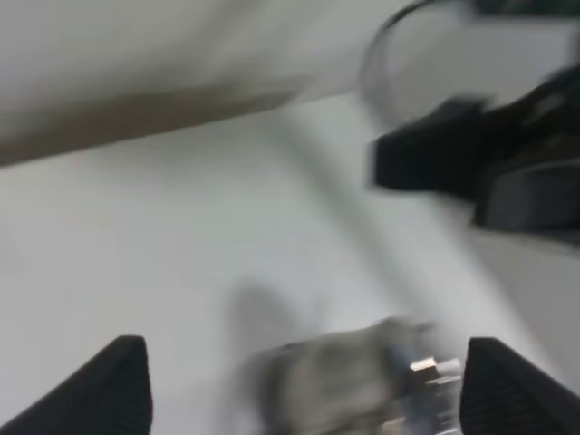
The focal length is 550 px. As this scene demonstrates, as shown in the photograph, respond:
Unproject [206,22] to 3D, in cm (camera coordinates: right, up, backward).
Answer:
(-6.1, 13.6, -37.9)

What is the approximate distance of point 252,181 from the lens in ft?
1.309

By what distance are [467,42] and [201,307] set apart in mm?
508

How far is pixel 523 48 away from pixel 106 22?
1.591ft

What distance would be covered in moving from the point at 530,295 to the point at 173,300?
1.716 ft

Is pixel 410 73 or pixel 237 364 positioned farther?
pixel 410 73

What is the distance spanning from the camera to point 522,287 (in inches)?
26.92

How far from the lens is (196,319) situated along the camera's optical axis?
0.997 ft

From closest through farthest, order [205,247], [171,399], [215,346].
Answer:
[171,399] < [215,346] < [205,247]

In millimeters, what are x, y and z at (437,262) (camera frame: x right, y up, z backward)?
(152, -44, -589)

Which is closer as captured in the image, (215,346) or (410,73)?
(215,346)

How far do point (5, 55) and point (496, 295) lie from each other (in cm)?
59.0

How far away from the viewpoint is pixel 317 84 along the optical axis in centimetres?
56.9

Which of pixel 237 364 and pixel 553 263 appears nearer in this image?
pixel 237 364

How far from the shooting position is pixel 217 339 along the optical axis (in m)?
0.309

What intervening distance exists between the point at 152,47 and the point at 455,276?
407 millimetres

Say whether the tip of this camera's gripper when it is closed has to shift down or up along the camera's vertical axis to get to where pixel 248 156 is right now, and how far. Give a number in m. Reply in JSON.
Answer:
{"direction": "up", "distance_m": 0.078}

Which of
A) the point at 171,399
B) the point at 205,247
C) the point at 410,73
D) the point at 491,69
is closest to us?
the point at 171,399

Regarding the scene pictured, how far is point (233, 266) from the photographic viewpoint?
0.344 meters

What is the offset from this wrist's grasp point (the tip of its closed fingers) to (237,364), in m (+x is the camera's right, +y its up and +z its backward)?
(-0.036, -0.051, -0.187)

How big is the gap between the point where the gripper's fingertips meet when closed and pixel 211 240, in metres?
0.225

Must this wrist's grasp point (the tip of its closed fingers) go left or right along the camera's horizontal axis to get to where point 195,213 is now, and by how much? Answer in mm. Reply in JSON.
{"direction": "left", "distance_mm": 65}

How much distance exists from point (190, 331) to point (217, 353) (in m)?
0.021

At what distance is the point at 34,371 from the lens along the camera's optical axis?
227 mm

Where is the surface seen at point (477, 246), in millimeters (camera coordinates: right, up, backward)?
(233, -32, -708)

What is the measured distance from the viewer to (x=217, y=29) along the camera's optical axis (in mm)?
393

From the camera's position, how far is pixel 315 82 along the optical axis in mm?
560
